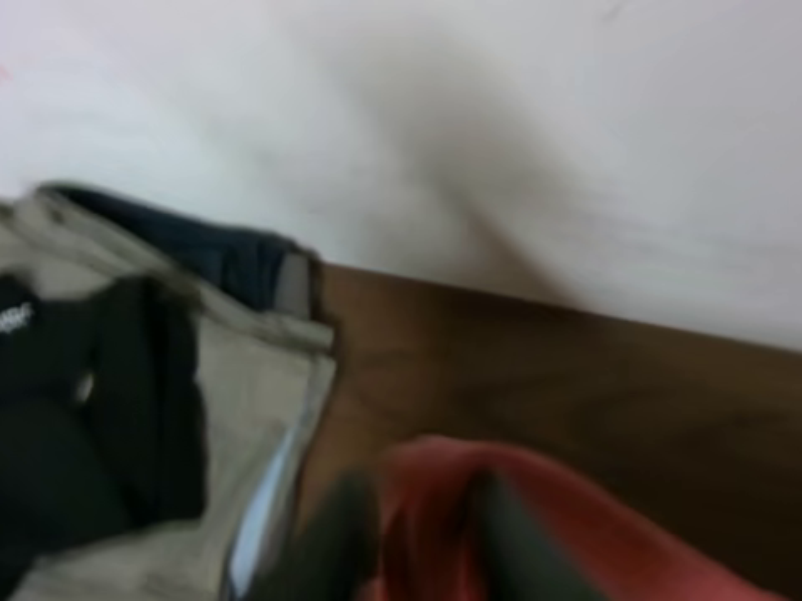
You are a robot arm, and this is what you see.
range to the black garment at (40, 403) from gripper tips = 11.6 inches
